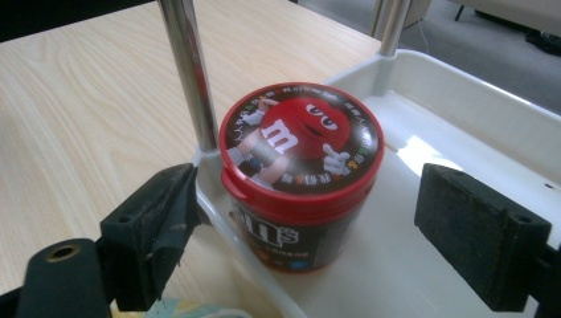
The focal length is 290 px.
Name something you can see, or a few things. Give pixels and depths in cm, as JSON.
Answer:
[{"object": "candy tub", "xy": [302, 174], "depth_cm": 10.1}]

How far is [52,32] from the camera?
393 mm

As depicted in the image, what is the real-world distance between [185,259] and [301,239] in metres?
0.12

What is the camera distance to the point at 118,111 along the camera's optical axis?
0.955 feet

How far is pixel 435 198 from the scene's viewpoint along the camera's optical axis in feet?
0.28

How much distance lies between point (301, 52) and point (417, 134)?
202 millimetres

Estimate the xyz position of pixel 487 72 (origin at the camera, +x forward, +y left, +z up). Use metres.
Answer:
(1.467, -1.067, 0.445)

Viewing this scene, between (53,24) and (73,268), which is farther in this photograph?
(53,24)

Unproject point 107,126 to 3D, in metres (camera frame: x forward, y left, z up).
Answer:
(0.278, 0.167, 0.031)

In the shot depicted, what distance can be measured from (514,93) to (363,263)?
5.413 ft

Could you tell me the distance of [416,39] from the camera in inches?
65.54

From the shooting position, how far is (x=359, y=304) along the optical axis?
0.494ft

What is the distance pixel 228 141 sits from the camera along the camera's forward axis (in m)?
0.11

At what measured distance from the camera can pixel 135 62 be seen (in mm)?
349

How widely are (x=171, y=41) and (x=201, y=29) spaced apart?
33.2cm

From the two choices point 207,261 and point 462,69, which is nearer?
point 207,261

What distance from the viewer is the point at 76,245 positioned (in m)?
0.06

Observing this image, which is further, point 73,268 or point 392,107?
point 392,107
